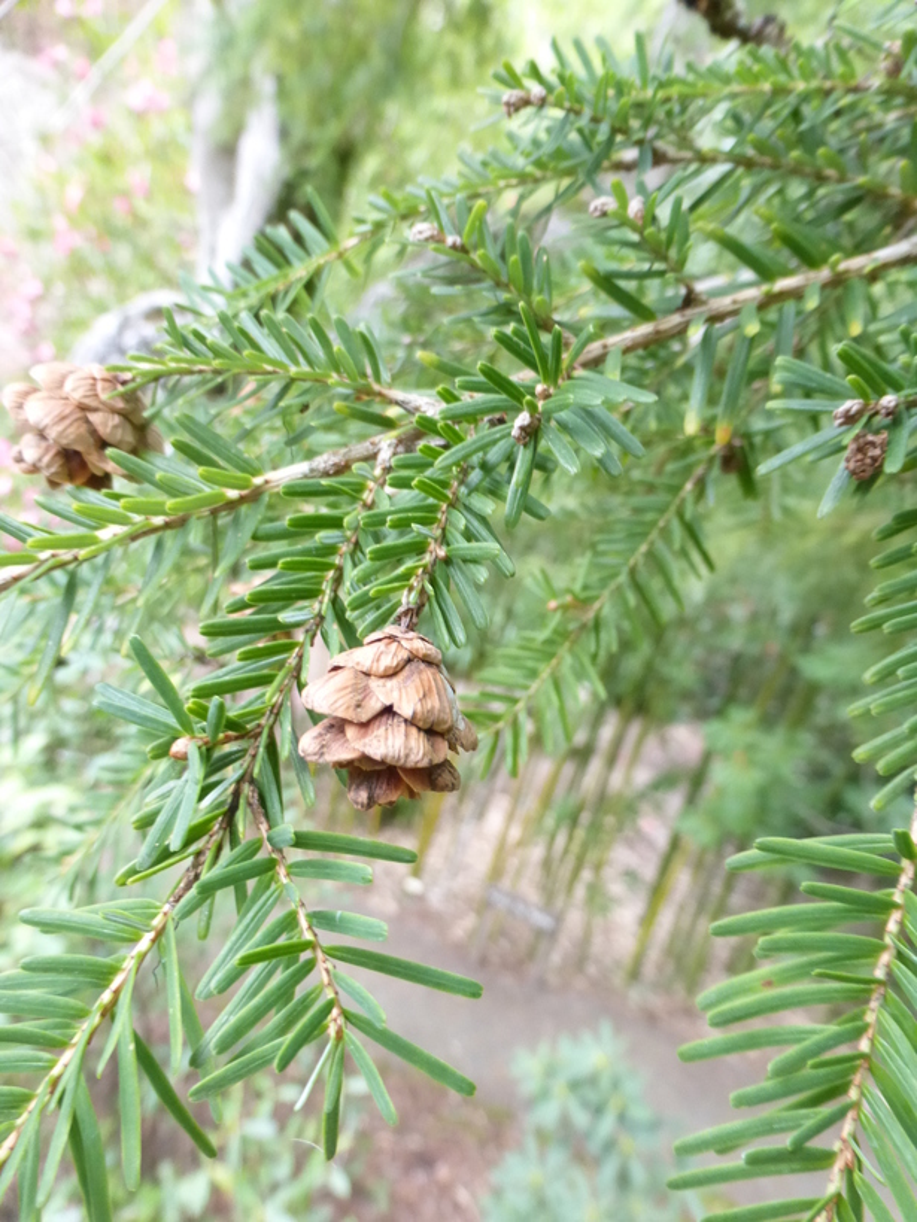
Lengthwise, the green leaf at column 406, row 970 comes in at around 1.6 centimeters.
From where the picture was taken, the brown branch at column 300, row 914 is about 8.5 centimeters away.
The width across the pine cone at column 388, row 720 works out to 1.7 centimeters.
The width of the green leaf at column 406, row 970 is 0.2 centimeters.
The green leaf at column 406, row 970 has a depth from the camera of 8.1 centimeters.
